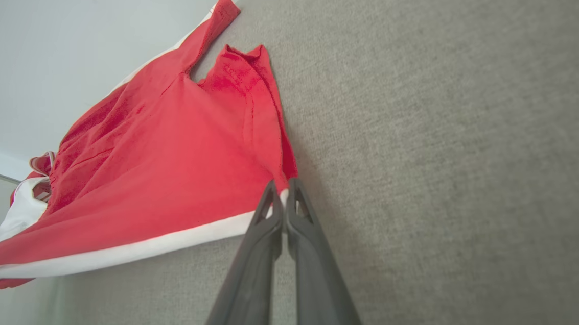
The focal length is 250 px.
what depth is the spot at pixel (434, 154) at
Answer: around 0.09 m
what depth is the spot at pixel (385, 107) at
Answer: around 0.11 m
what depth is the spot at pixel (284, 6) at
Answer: around 0.21 m
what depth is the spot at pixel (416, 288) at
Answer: around 0.08 m
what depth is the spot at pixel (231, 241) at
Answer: around 0.14 m
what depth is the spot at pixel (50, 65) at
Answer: around 0.62 m
